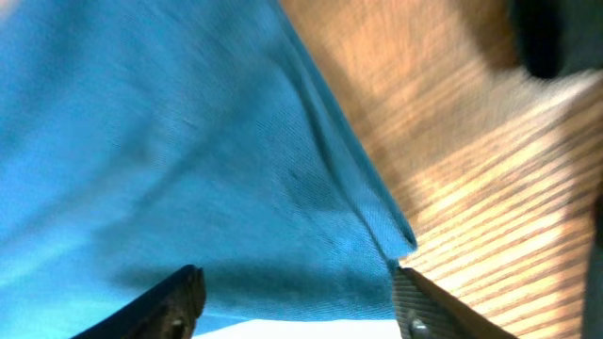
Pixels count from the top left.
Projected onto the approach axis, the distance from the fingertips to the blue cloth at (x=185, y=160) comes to 0.059 meters.
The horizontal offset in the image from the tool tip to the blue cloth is 0.053 meters to the left.
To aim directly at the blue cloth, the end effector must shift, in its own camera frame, up.
